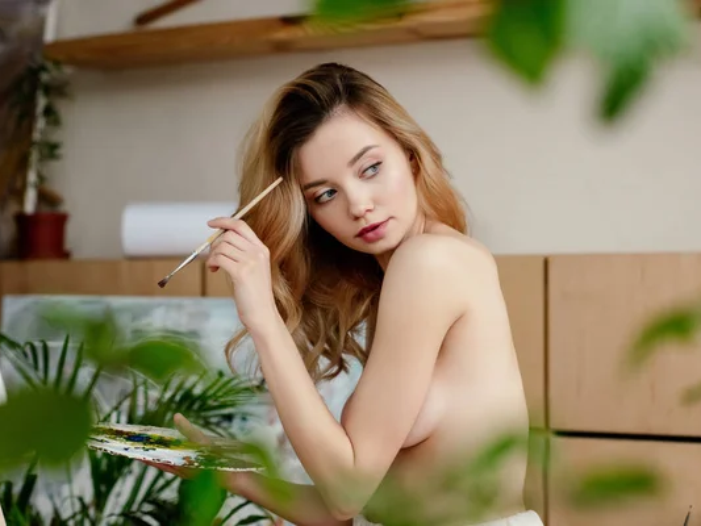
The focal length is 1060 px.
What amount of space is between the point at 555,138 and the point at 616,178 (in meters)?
0.18

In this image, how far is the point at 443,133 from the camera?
9.30 ft

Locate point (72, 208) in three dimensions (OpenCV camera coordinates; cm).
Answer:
(-85, -17, 327)

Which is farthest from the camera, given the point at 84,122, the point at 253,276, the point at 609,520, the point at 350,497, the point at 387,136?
the point at 84,122

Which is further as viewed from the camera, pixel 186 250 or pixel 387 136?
pixel 186 250

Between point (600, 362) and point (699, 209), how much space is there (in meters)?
0.53

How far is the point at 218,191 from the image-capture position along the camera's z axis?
310 cm

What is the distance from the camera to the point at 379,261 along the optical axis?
1476 millimetres

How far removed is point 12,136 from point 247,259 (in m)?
2.26

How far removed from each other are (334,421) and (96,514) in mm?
1314

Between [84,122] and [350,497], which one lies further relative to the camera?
[84,122]

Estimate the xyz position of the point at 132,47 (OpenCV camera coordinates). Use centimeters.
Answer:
(-62, -61, 301)

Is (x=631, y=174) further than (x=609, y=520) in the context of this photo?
Yes

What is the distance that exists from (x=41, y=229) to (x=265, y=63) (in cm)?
80

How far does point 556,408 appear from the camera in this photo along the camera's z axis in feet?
7.18

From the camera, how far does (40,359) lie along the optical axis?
2864mm

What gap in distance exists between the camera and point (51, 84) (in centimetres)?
330

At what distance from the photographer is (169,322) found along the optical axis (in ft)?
8.82

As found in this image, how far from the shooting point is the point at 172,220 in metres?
2.76

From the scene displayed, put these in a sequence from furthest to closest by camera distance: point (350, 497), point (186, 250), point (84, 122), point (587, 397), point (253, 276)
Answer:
point (84, 122)
point (186, 250)
point (587, 397)
point (253, 276)
point (350, 497)

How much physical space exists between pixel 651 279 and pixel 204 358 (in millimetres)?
2103

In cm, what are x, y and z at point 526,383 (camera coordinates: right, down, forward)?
(40, 28, 244)

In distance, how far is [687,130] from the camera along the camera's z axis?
2.61 metres
